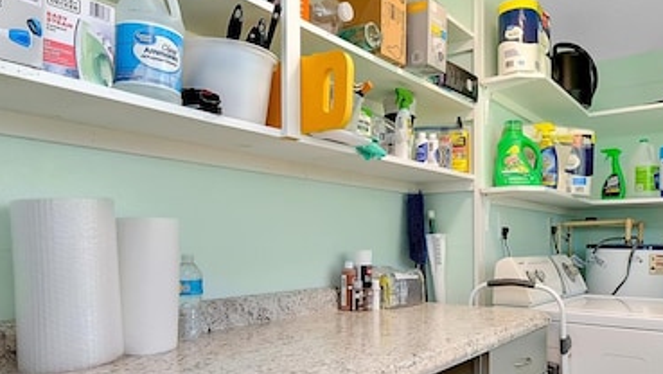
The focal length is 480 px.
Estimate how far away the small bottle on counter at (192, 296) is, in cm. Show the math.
Opposite edges: (191, 255), (191, 338)
Real size ~ 20.8 cm
Size in pixels = 338 - 255 = 83 px
Depth = focal length * real size / size in pixels = 480 * 20.8 / 83 = 120.3 cm
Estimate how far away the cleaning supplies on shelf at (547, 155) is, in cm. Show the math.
Opposite edges: (545, 122), (553, 188)
Real size ~ 30.4 cm
Size in pixels = sqrt((553 - 545)**2 + (188 - 122)**2) = 66 px
Depth = focal length * real size / size in pixels = 480 * 30.4 / 66 = 221.1 cm
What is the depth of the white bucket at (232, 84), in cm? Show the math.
Opposite edges: (183, 70), (271, 86)
Real size ~ 20.5 cm
Size in pixels = sqrt((271 - 183)**2 + (86 - 70)**2) = 89 px
Depth = focal length * real size / size in pixels = 480 * 20.5 / 89 = 110.6 cm
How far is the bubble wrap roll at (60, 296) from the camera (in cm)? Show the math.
Opposite edges: (62, 197), (72, 370)
Real size ~ 31.9 cm
Size in pixels = sqrt((72 - 62)**2 + (370 - 197)**2) = 173 px
Depth = focal length * real size / size in pixels = 480 * 31.9 / 173 = 88.5 cm
